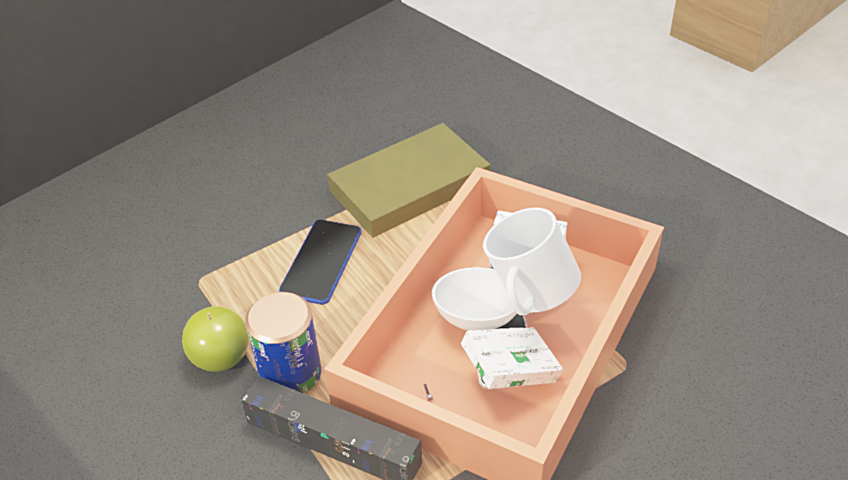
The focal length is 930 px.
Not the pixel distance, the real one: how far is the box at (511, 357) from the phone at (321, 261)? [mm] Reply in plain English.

Around 315 mm, point to point.

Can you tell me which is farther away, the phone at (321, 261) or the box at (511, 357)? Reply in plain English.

The phone is further away.

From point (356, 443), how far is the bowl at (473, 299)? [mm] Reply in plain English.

Best guess: 265 mm.

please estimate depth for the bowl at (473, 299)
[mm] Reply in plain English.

The camera is 1167 mm from the bowl at (473, 299).

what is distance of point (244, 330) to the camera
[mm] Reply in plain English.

Roughly 1098 mm from the viewpoint.

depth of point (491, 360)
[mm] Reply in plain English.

1033 mm from the camera.

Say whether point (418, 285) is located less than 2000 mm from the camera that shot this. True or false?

true

